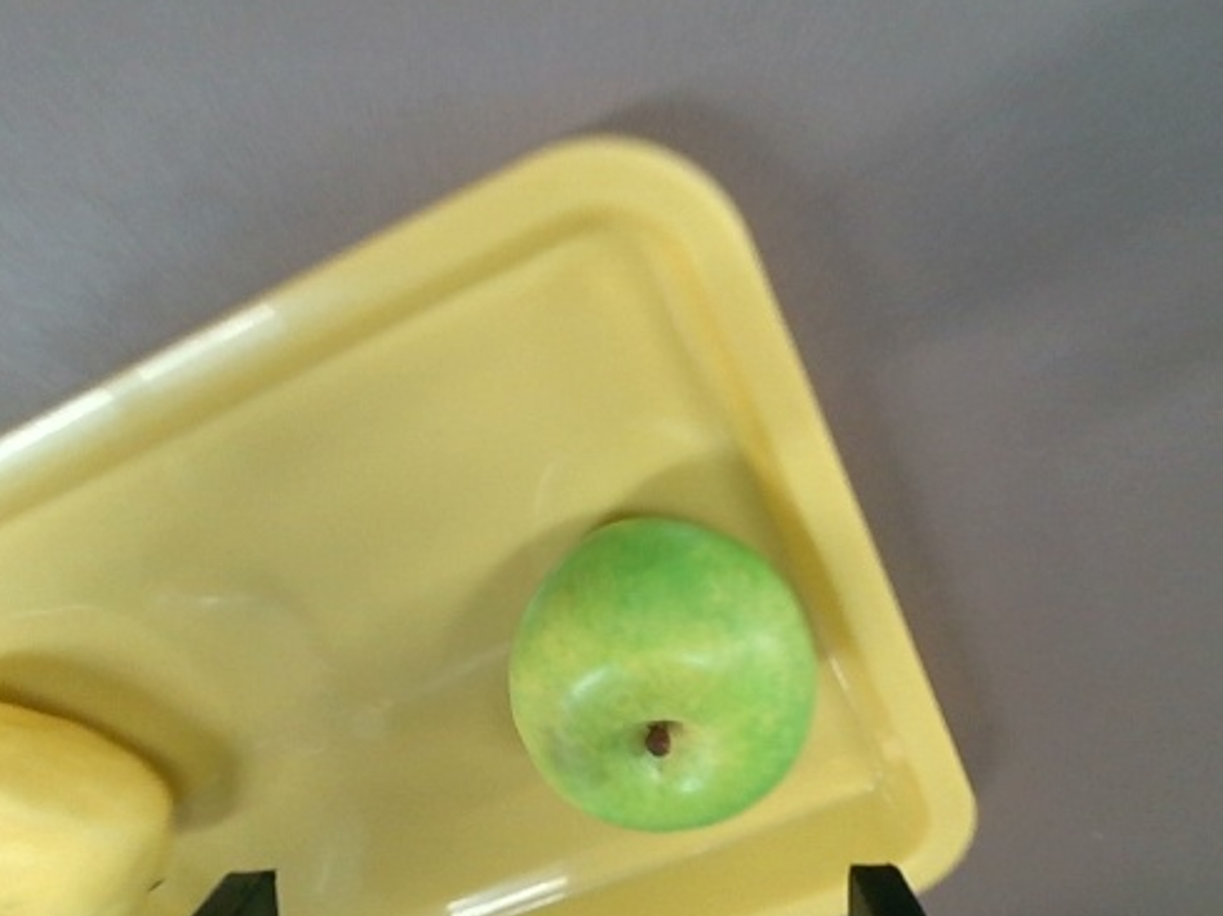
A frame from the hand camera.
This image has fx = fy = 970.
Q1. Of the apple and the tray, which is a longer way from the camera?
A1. tray

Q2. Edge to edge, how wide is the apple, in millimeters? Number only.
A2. 78

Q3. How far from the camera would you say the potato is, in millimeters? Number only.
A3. 287

